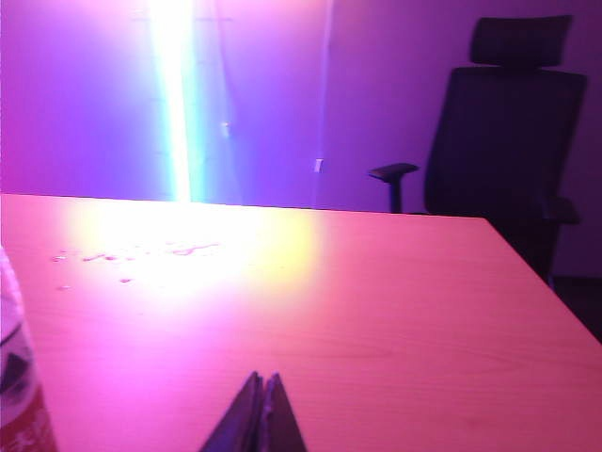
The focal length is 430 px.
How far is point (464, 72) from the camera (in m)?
1.475
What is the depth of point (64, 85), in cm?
176.9
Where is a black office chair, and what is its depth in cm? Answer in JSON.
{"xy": [507, 132], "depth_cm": 134.4}
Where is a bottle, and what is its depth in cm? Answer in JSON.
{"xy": [19, 377], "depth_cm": 19.9}
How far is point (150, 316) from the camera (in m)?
0.430
